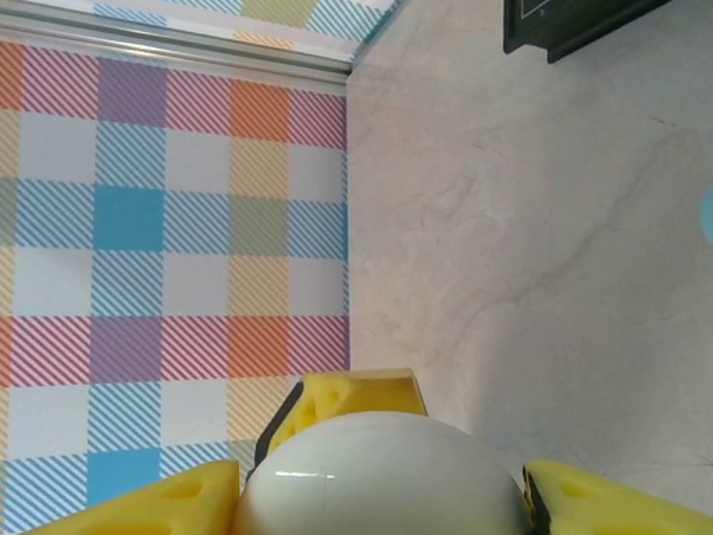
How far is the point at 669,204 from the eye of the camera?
306mm

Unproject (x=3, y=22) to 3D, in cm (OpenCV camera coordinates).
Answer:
(-43.9, -30.4, 69.6)

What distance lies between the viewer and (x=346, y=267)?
851mm

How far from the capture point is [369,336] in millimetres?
709

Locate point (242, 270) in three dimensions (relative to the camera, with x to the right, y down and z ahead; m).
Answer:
(-0.163, 0.005, 0.791)

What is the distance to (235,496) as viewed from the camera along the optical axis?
84mm

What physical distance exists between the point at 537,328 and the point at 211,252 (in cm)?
50.8

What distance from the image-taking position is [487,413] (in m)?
0.461

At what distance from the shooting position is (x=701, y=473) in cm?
28.1

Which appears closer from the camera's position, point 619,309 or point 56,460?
point 619,309

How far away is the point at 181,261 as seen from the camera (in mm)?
762

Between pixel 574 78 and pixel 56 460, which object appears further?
pixel 56 460

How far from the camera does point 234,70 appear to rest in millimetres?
812

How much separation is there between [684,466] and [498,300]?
0.194 meters

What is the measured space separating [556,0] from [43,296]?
661mm

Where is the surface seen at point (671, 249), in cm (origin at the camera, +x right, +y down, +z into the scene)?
(17.9, -1.0, 30.3)

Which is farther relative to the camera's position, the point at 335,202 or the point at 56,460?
the point at 335,202

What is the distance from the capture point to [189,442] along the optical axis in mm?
737

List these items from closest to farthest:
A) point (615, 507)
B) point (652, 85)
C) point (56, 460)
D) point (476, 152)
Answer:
point (615, 507)
point (652, 85)
point (476, 152)
point (56, 460)

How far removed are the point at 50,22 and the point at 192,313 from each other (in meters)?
0.413

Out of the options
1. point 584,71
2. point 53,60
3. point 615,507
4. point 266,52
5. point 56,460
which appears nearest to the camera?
point 615,507

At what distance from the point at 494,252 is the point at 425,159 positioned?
16.3 cm

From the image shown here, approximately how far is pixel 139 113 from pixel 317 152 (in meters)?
0.257
